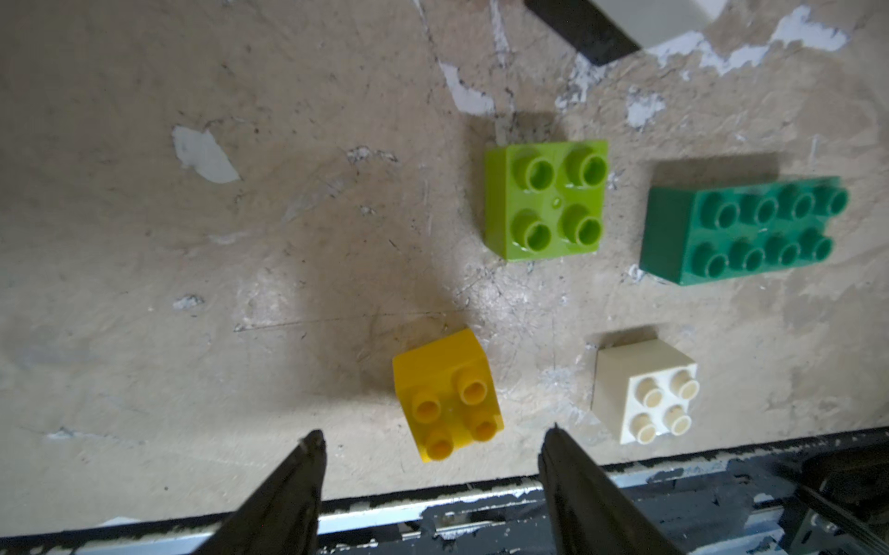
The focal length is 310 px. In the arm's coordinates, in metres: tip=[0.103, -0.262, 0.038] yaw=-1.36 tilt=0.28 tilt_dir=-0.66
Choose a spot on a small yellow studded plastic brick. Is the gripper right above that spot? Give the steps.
Small yellow studded plastic brick: pixel (447, 395)
Where the gripper would land: (435, 423)
Gap right in the picture ~ 0.005 m
Gap up in the picture ~ 0.008 m
Picture right, in the arm's axes = (cos(yaw), sin(yaw)) = (cos(-1.36), sin(-1.36)) = (0.209, -0.978)
Picture up, in the arm's axes = (-sin(yaw), cos(yaw)) = (0.978, 0.209)
Move = gap right * picture right + gap up * picture up = 0.005 * (0.209, -0.978) + 0.008 * (0.978, 0.209) = (0.009, -0.003) m
New position = tip + move = (0.103, -0.262) + (0.009, -0.003) = (0.112, -0.265) m
Length of the move = sqrt(0.009**2 + (-0.003)**2) = 0.009 m
Lined up (within 0.02 m)? 0.009 < 0.02, so yes
